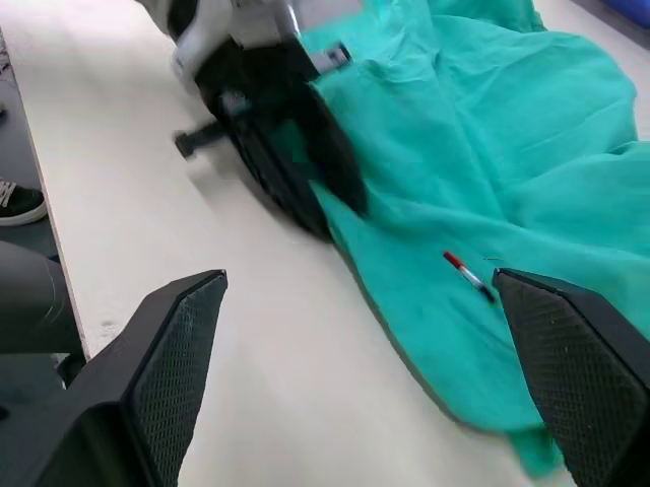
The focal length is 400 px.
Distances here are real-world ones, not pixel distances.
**Question:** how far away is the point at (593, 431) from the point at (392, 319)
Reply in plain English.
**Answer:** approx 11.8 centimetres

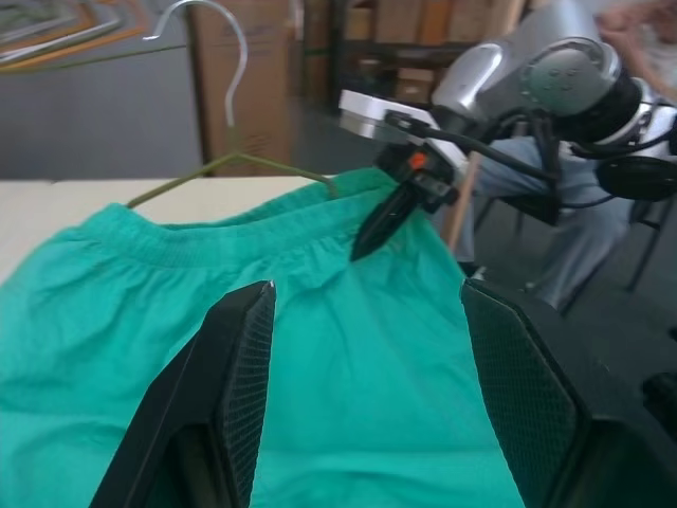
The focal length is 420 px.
**Question:** how far away is the point at (311, 229) from the point at (584, 149)
Reply in plain English.
**Answer:** approx 24.2 centimetres

